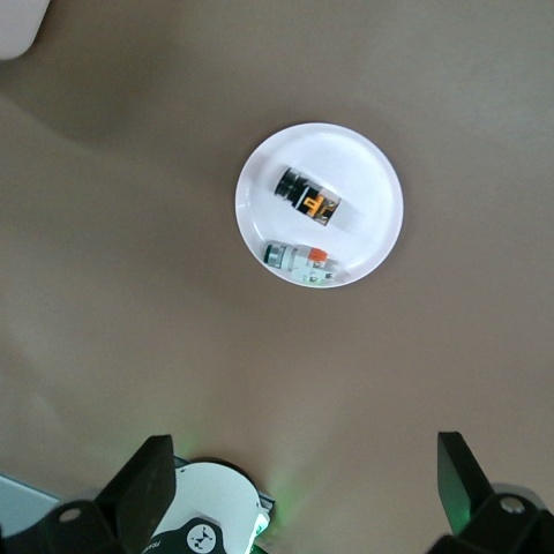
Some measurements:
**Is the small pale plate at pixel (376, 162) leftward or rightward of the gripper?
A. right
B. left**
A. right

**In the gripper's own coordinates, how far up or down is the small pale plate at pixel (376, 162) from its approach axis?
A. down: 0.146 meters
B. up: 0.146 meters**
B. up: 0.146 meters

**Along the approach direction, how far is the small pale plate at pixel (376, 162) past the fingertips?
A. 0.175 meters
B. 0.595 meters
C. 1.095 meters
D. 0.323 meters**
D. 0.323 meters

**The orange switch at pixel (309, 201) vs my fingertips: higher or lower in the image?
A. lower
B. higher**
B. higher

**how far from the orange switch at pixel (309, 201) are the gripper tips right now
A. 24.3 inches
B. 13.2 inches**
B. 13.2 inches

